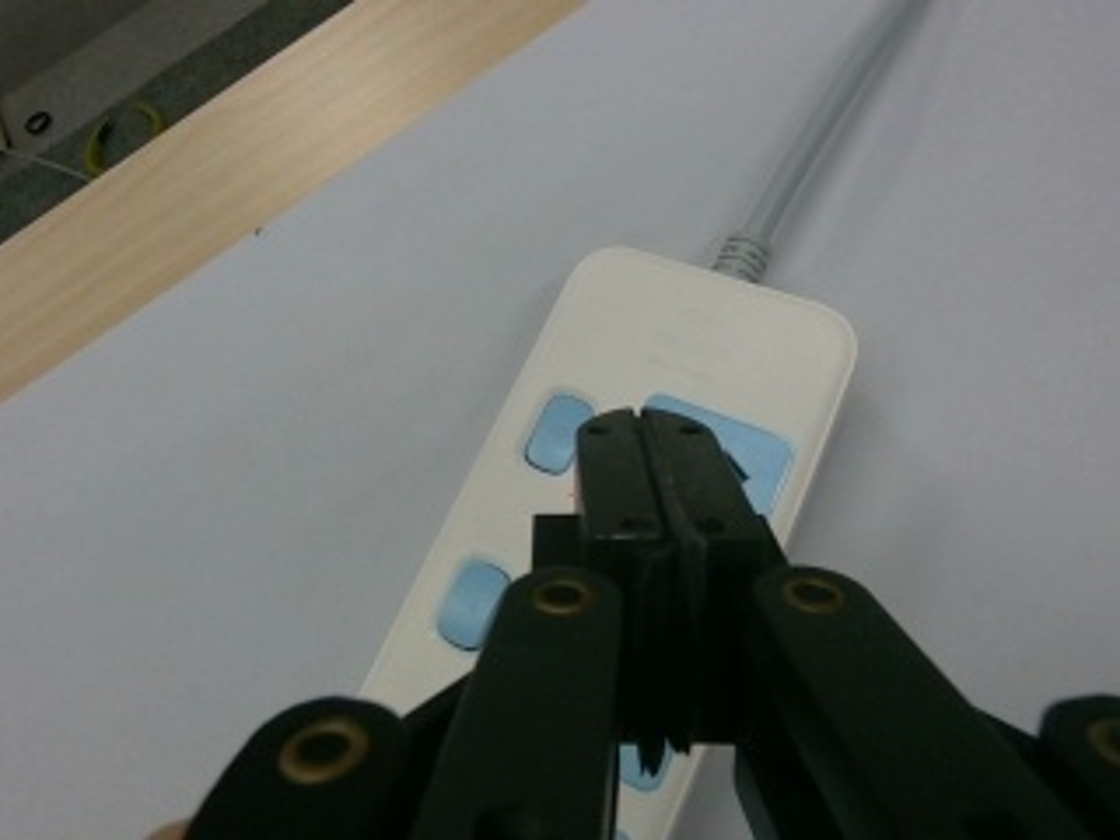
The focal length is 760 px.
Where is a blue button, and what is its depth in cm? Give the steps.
Position in the image: (467, 614)
Endpoints: (454, 641), (489, 561)
Size in the image = sqrt((489 - 454)^2 + (641 - 561)^2) = 87 px
Real size ≈ 1.8 cm
Depth = focal length * real size / size in the image = 760 * 1.8 / 87 = 15.7 cm
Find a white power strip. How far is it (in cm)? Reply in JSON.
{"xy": [666, 337], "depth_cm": 17.7}
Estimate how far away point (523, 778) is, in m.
0.051
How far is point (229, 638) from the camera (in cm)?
20.8
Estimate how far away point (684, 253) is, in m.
0.219
